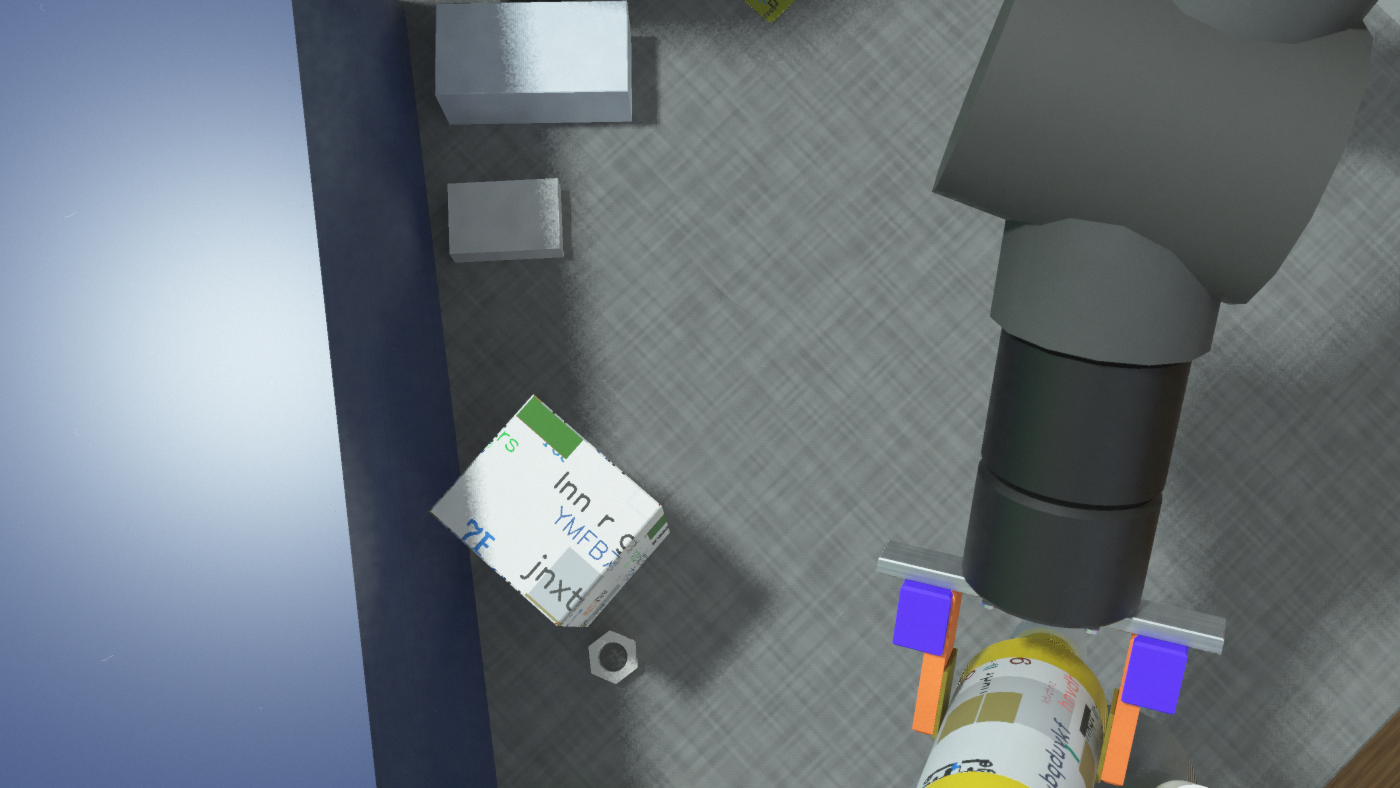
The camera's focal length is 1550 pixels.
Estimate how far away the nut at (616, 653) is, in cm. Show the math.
Physical size: about 3.0 cm
Edge pixels: (591, 673), (634, 640)
Apparent size = sqrt((634 - 591)^2 + (673 - 640)^2) = 54 px
Depth = focal length * physical size / apparent size = 1550 * 3.0 / 54 = 86.1 cm
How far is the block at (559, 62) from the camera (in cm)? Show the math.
Physical size: about 10.9 cm
Edge pixels: (435, 64), (630, 61)
Apparent size = sqrt((630 - 435)^2 + (64 - 61)^2) = 195 px
Depth = focal length * physical size / apparent size = 1550 * 10.9 / 195 = 86.6 cm
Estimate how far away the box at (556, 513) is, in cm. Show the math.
Physical size: about 7.0 cm
Edge pixels: (501, 576), (606, 458)
Apparent size = sqrt((606 - 501)^2 + (576 - 458)^2) = 158 px
Depth = focal length * physical size / apparent size = 1550 * 7.0 / 158 = 68.7 cm
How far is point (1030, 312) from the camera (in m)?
0.474
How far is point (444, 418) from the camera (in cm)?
85.8
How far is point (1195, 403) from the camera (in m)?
0.896
